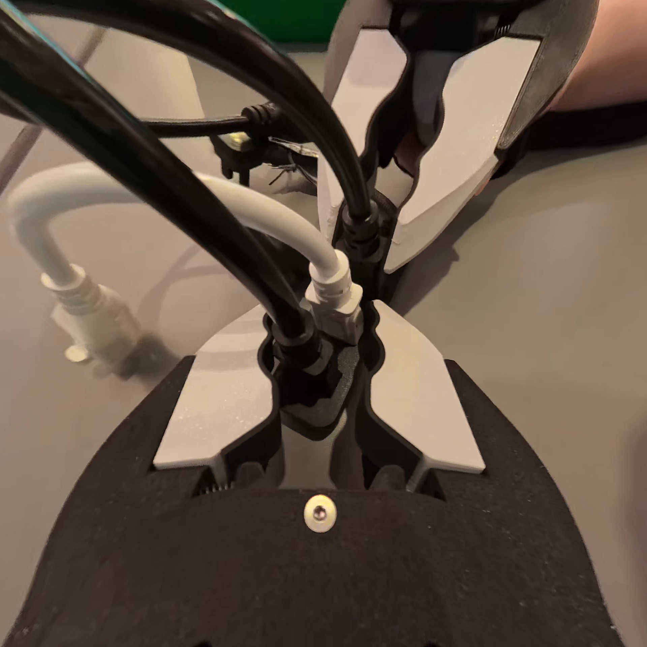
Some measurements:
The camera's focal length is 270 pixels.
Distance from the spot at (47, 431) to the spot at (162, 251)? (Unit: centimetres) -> 13.1 cm
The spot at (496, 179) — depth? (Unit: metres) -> 0.215 m
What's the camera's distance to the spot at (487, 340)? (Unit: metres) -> 0.162 m
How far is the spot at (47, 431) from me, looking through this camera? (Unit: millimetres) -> 154 mm
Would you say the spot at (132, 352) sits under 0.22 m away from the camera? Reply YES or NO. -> YES
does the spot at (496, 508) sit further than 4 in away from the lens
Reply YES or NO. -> NO
